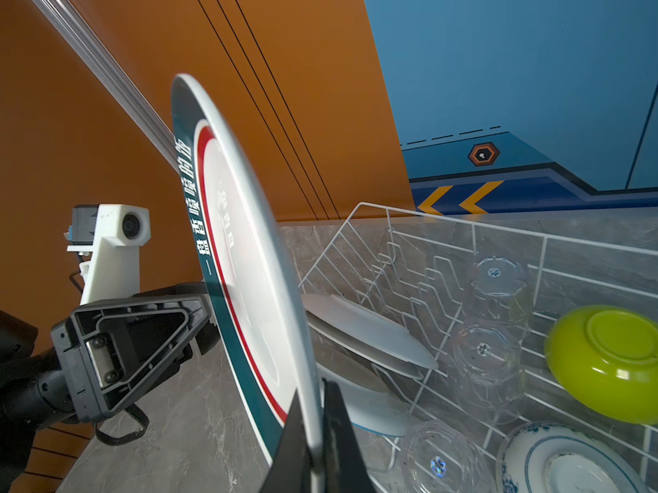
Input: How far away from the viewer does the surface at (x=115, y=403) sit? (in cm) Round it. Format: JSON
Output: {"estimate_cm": 17}
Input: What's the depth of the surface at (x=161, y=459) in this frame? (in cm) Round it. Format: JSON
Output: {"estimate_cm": 49}
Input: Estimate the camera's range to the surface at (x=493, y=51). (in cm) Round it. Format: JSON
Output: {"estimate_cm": 38}
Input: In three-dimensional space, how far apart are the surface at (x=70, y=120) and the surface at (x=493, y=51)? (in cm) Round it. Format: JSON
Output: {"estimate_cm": 83}
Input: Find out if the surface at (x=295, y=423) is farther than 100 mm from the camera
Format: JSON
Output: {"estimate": false}
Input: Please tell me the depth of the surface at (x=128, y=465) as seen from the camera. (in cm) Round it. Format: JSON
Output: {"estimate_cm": 51}
